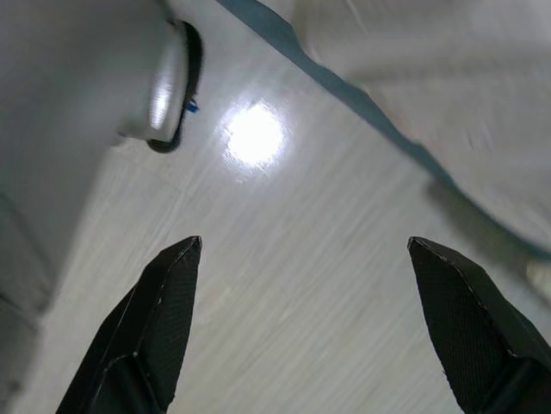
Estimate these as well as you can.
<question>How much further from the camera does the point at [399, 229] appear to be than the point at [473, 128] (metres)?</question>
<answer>~0.372 meters</answer>
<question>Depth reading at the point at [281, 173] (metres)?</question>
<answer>~0.594 meters</answer>
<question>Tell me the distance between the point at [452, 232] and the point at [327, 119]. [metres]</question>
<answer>~0.311 meters</answer>
